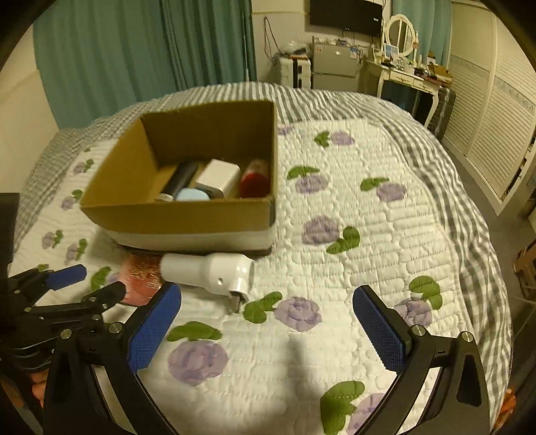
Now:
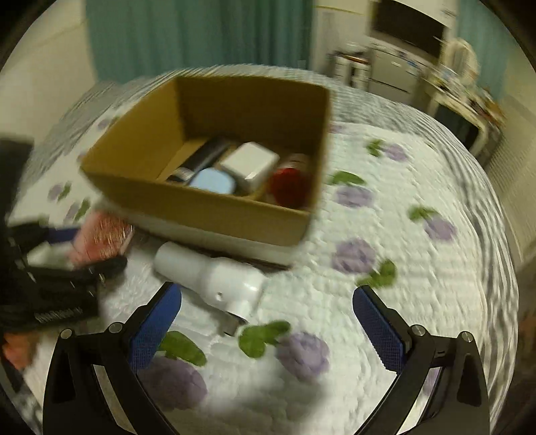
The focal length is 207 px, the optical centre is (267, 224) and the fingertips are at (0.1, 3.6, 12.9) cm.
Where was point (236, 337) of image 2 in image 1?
[240, 313]
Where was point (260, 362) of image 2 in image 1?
[265, 325]
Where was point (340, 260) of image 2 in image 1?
[309, 236]
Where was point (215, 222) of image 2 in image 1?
[201, 224]
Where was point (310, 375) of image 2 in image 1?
[308, 327]
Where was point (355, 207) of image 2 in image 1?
[313, 192]
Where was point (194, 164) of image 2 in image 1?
[172, 186]
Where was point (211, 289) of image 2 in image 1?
[212, 277]
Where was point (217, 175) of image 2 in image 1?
[195, 192]
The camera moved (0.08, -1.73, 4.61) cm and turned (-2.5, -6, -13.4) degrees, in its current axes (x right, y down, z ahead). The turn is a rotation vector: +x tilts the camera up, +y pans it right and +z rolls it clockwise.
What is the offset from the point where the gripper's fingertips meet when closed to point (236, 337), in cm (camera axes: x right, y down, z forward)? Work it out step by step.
Same point in image 1: (240, 313)
Lens distortion: too large to triangulate
Depth by eye ≈ 14.2 cm
Right of the camera ≈ -2.4 cm
Down from the camera ≈ 8.7 cm
From the fingertips = (right, down, depth) − fingertips = (-2.4, 8.7, 14.2) − (0.1, 3.6, 12.9) = (-2.5, 5.1, 1.3) cm
Between the fingers? no
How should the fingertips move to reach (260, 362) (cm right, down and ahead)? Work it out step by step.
Same point in image 1: (265, 325)
Lens distortion: too large to triangulate
Depth by eye ≈ 12.2 cm
Right of the camera ≈ -0.5 cm
Down from the camera ≈ 9.7 cm
From the fingertips = (right, down, depth) − fingertips = (-0.5, 9.7, 12.2) − (0.1, 3.6, 12.9) = (-0.6, 6.1, -0.7) cm
Between the fingers? no
